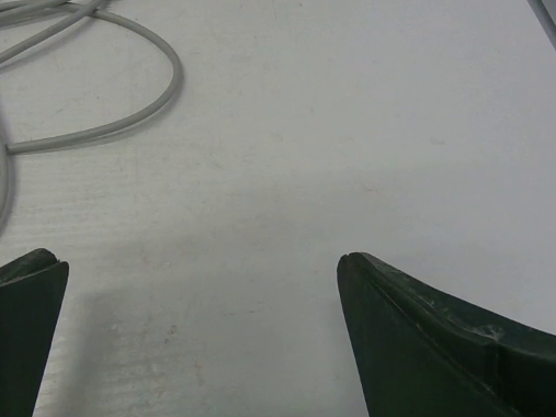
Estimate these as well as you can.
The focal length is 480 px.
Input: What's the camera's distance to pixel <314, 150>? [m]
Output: 0.218 meters
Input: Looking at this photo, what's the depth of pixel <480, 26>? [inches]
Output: 10.8 inches
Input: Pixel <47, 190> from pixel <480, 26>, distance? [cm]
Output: 24.0 centimeters
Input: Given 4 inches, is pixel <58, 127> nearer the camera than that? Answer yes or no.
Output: no
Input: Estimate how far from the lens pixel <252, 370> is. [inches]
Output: 6.8 inches
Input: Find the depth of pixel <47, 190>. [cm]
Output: 18.4 centimeters
